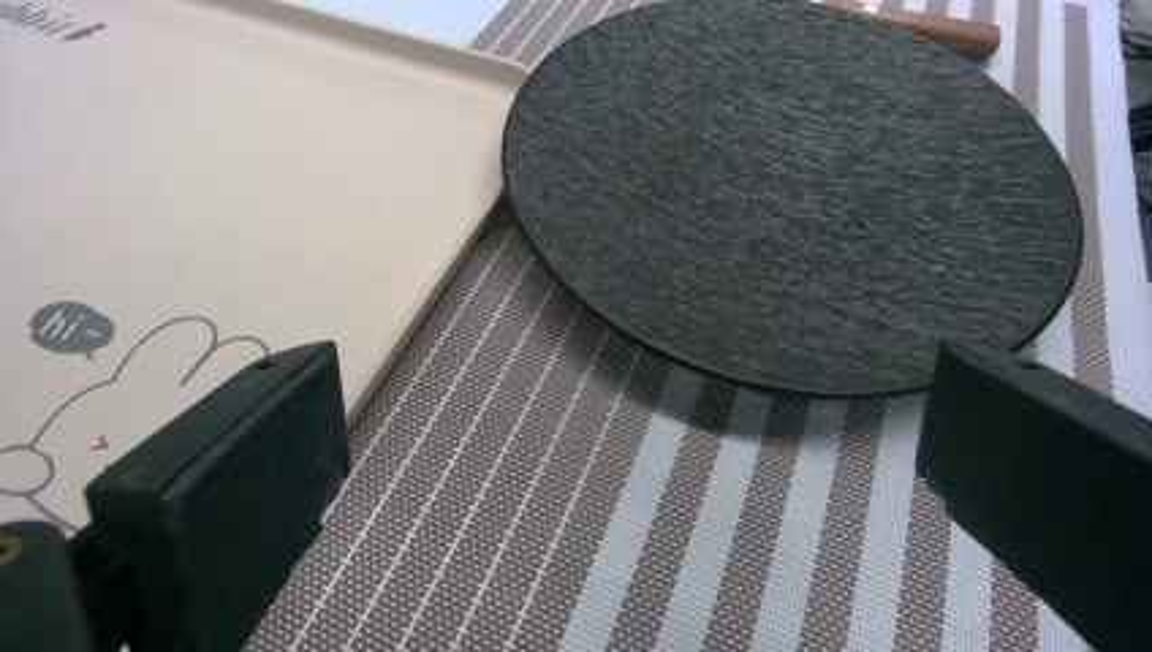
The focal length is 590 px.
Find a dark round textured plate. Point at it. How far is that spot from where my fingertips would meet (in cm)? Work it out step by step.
Where the fingertips would meet: pixel (621, 360), depth ≈ 11.2 cm
Dark round textured plate: pixel (794, 196), depth ≈ 23.0 cm
Ahead = object depth - fingertip depth = 23.0 - 11.2 = 11.8 cm
Right of the fingertips ≈ 7.7 cm
Down from the fingertips ≈ -5.7 cm
Total distance = sqrt(ahead^2 + right^2 + down^2) = sqrt(11.8^2 + 7.7^2 + (-5.7)^2) = 15.2 cm
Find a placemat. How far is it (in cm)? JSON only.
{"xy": [599, 501], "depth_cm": 17.5}
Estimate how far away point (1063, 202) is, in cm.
21.3
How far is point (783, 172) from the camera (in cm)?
23.7
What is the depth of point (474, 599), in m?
0.160
